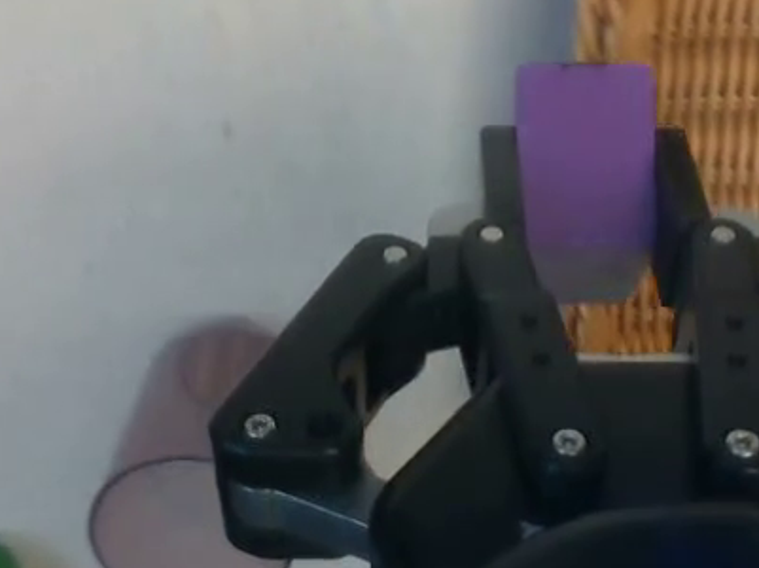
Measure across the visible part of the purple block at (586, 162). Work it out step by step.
Actual size: about 4.5 cm
Opposite edges: (586, 65), (586, 300)
Size in the image = 300 - 65 = 235 px
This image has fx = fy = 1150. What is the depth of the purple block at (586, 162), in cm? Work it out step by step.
Distance from the camera = focal length * actual size / size in the image = 1150 * 4.5 / 235 = 22.0 cm
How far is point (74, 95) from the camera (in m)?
0.402
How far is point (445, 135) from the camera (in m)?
0.410
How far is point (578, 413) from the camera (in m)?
0.140
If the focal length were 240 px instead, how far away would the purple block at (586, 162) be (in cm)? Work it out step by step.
Distance from the camera = focal length * actual size / size in the image = 240 * 4.5 / 235 = 4.6 cm
